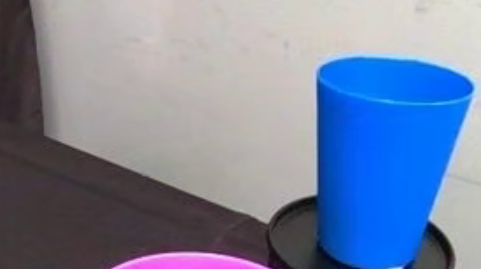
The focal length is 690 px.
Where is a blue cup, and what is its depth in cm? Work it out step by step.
Position in the image: (389, 112)
Edges: (318, 160), (446, 168)
Span in the image = √((446 − 318)² + (168 − 160)²) = 128 px
Real span ≈ 5.0 cm
Distance from the camera = focal length × real span / span in the image = 690 × 5.0 / 128 = 27.0 cm
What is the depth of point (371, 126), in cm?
26.9
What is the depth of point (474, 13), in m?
0.623
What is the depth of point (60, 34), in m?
1.021
